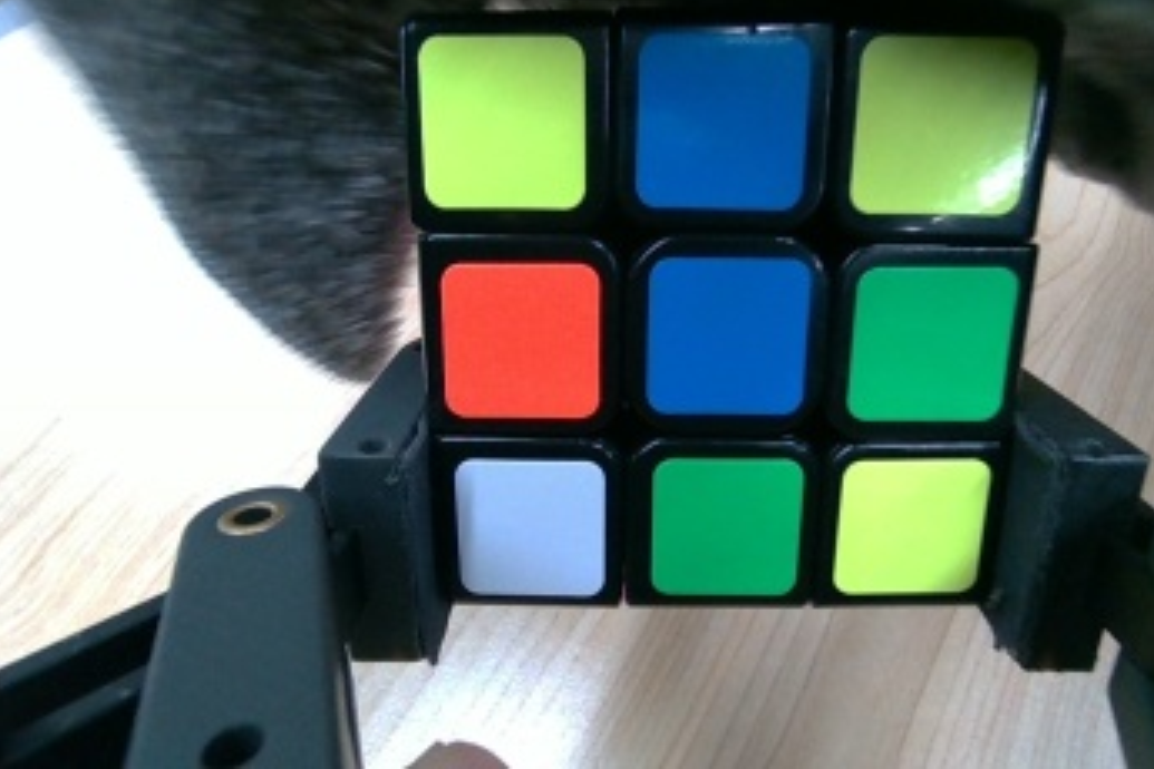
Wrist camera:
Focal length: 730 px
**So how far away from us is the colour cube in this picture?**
2.8 inches

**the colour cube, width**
2.4 inches

